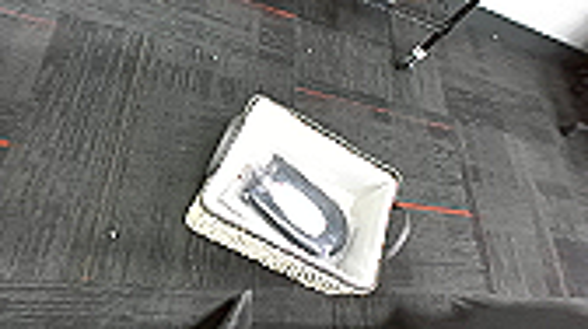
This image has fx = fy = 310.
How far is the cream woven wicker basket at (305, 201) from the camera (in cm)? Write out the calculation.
Real span ≈ 39.1 cm
Edges: (213, 155), (382, 240)
Span in pixels = sqrt((382 - 213)^2 + (240 - 155)^2) = 189 px
Distance from the camera = focal length * real span / span in pixels = 310 * 39.1 / 189 = 64.1 cm
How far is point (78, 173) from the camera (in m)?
0.642
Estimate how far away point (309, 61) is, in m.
1.012
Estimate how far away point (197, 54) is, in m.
0.859
